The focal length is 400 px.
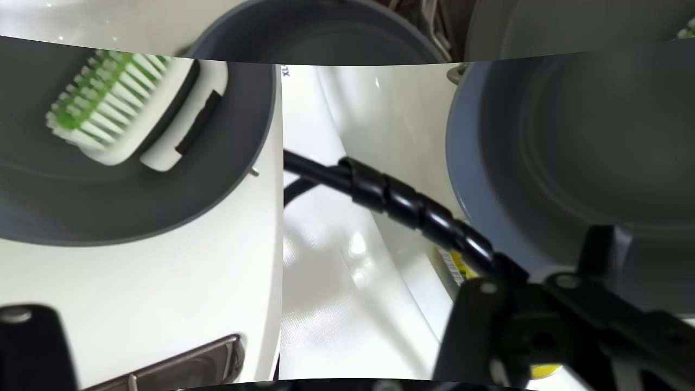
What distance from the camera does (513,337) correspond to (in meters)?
0.093
